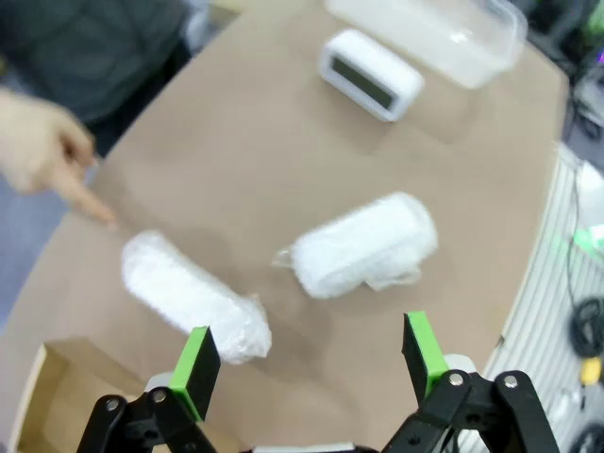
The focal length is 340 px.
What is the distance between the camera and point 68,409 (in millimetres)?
333

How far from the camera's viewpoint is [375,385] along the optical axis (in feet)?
1.276

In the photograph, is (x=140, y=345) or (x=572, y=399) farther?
(x=572, y=399)

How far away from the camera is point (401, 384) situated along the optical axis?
39.2cm

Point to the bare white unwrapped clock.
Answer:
(370,75)

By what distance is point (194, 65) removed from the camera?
1.514 feet

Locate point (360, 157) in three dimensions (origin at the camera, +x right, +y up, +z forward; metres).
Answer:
(0.076, 0.101, 0.453)

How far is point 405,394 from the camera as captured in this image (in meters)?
0.390

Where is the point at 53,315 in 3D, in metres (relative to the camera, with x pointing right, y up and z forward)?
(-0.336, -0.112, 0.363)

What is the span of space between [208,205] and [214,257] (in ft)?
0.217

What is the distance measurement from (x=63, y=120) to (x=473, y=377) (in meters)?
0.383

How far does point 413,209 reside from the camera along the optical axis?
35.9 centimetres

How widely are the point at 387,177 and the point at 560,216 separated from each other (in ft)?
1.653

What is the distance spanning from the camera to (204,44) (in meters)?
1.415

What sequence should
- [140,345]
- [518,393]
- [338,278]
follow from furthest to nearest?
[140,345]
[338,278]
[518,393]

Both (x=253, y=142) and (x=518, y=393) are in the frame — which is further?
(x=253, y=142)

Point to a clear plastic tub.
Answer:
(444, 33)

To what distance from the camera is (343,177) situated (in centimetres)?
44.3

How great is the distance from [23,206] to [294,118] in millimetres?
1589
